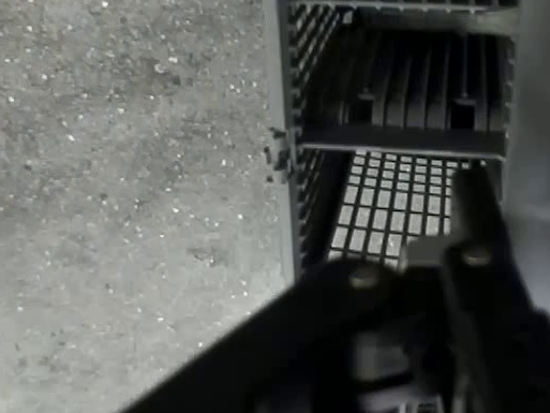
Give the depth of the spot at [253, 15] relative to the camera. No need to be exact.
38 cm

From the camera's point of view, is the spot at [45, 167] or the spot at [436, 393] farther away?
the spot at [45, 167]

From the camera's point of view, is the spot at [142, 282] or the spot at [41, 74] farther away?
the spot at [142, 282]

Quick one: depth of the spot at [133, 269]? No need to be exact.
49 cm

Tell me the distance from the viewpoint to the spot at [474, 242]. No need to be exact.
13 cm

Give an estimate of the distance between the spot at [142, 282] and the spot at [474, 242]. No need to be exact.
38 cm

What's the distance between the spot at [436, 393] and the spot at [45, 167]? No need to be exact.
37 cm

